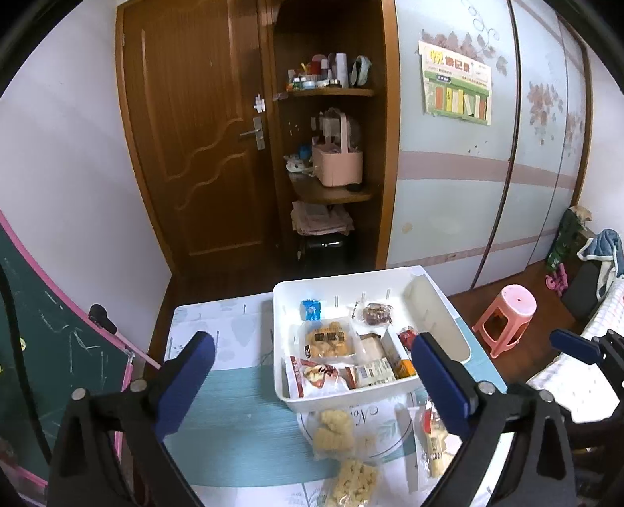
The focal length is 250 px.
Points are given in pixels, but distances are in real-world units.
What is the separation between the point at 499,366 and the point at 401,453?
1133 millimetres

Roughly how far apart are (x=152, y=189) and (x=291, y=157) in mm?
883

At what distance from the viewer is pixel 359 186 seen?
100.3 centimetres

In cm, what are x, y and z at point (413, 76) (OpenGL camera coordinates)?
(35.2, 62.6, -64.0)

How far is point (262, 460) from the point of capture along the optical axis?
0.27m

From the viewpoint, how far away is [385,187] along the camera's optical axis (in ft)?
2.81

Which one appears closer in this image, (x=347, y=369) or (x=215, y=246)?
(x=347, y=369)

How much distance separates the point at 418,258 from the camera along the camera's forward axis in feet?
3.70

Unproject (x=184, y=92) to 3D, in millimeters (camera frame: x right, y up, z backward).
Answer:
(-690, 896, -1001)

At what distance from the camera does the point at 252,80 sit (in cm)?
105.9

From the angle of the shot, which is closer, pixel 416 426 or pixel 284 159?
pixel 416 426

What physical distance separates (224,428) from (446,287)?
1.40 m

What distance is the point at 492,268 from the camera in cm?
135.1

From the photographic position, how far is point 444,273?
1.25m

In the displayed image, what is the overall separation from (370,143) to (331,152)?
16.7cm

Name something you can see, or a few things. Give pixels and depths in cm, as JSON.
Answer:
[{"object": "nut pouch", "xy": [373, 314], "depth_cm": 48.0}, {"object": "table", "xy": [240, 399], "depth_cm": 36.3}, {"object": "cookie pack", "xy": [329, 342], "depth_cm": 41.3}, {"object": "blue sachet", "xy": [310, 309], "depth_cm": 48.9}]

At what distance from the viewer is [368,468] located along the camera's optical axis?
0.787 feet
